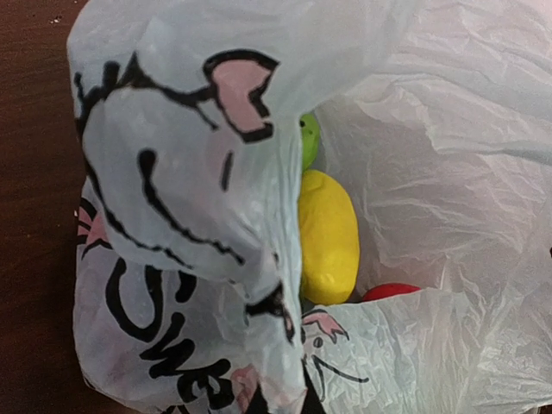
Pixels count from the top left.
If I'm looking through this camera, how far away is the point at (34, 287) in cm? Tell me briefly. The depth is 13.4 centimetres.
Quick one: depth of the point at (326, 291) in cm? Tell me briefly. Somewhere near 20.2 centimetres.
What depth would a depth sensor at the camera report for the point at (75, 222) in cm? Tell me briefly. About 16.5 centimetres.
